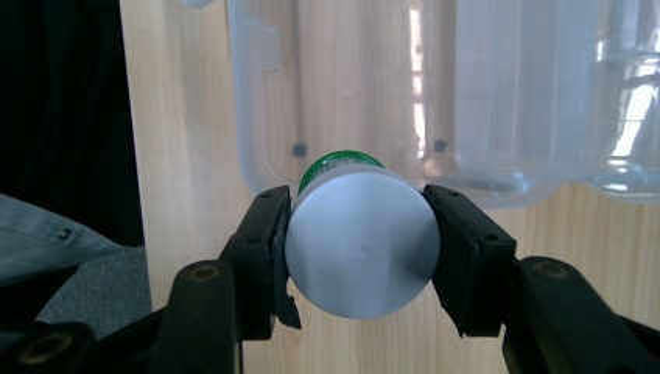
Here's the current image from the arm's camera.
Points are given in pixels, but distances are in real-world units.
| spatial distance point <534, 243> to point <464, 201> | 0.28 m. |
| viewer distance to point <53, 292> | 0.39 m. |
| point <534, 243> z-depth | 0.31 m. |
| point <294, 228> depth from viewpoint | 0.08 m. |
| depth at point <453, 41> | 0.28 m. |
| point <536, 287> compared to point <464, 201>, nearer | Point <536, 287>. |
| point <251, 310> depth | 0.07 m. |
